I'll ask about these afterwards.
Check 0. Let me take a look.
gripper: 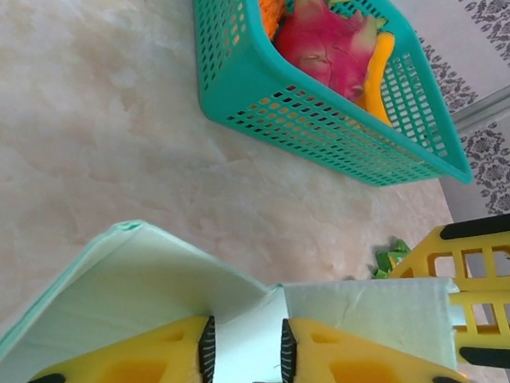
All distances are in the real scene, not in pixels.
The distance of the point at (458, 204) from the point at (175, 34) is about 632 millimeters.
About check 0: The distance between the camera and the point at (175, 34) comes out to 354 millimeters.
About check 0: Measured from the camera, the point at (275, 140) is 367 millimeters away.
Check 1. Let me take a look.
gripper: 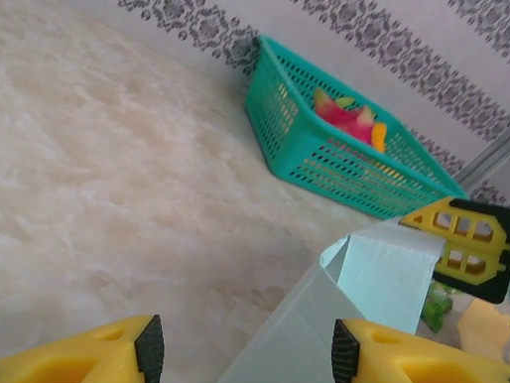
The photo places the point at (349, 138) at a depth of 452 millimeters.
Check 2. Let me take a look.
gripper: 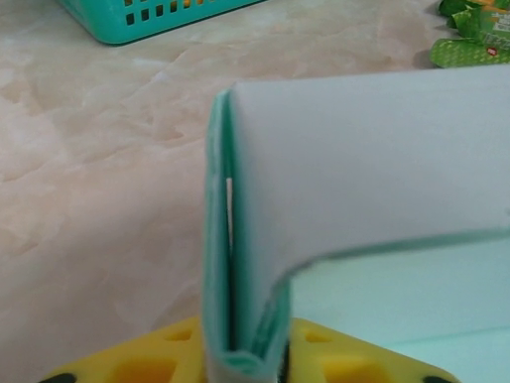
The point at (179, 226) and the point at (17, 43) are 200 millimeters apart.
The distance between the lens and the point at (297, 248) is 64 millimeters.
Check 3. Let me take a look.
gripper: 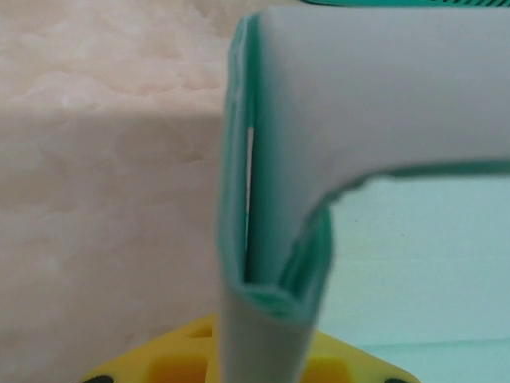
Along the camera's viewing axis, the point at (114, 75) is 185 millimeters out.
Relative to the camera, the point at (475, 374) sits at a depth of 137 millimeters.
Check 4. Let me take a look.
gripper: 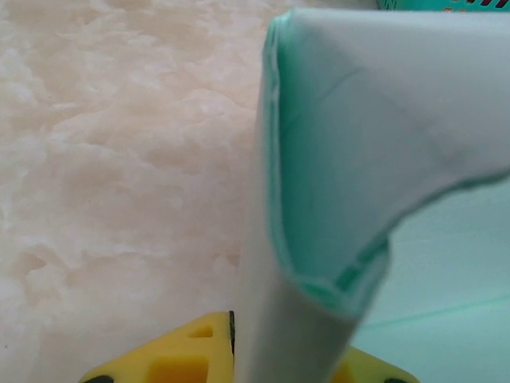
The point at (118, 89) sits 255 millimeters from the camera.
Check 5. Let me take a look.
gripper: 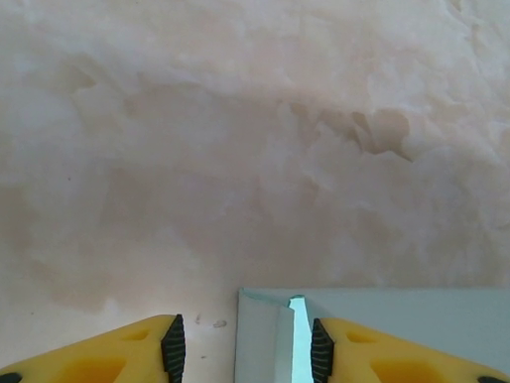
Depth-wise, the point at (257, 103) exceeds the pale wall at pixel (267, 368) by 41 millimeters.
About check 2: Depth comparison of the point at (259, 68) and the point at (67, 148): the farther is the point at (259, 68).
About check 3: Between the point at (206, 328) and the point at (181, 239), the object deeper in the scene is the point at (181, 239).
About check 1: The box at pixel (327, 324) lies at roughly 138 millimeters from the camera.
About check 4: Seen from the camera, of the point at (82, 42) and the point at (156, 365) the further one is the point at (82, 42).
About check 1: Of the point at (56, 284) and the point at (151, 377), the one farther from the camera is the point at (56, 284).
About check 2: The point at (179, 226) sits 165 millimeters from the camera.
